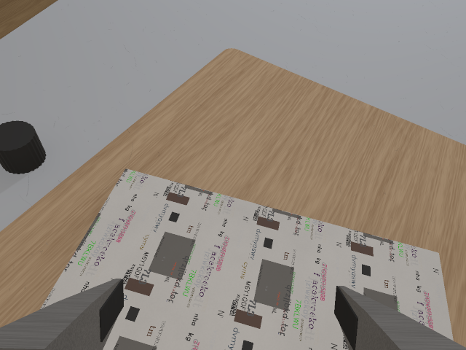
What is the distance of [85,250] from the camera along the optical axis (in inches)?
8.43

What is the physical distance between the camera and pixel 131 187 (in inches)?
9.78

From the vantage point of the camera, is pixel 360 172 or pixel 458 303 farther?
pixel 360 172

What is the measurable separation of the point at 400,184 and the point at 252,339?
19.1cm

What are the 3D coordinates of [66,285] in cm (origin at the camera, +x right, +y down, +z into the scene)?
(-9.9, 6.6, 19.9)

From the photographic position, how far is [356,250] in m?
0.236

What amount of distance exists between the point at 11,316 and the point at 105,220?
74mm

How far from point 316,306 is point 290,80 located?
0.254m

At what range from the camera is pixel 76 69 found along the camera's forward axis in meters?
0.350

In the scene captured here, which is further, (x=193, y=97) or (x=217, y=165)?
(x=193, y=97)

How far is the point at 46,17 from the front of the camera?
0.408 meters

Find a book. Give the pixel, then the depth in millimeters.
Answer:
[239, 272], 216 millimeters

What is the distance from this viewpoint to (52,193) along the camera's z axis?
9.89 inches

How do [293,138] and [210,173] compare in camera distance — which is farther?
[293,138]

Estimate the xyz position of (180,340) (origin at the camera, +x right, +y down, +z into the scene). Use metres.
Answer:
(-0.030, 0.093, 0.187)

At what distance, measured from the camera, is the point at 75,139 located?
0.290m

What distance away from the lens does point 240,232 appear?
235mm

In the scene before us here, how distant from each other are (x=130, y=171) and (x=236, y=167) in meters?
0.087

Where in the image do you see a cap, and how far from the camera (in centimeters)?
(20, 147), 24.4 centimeters
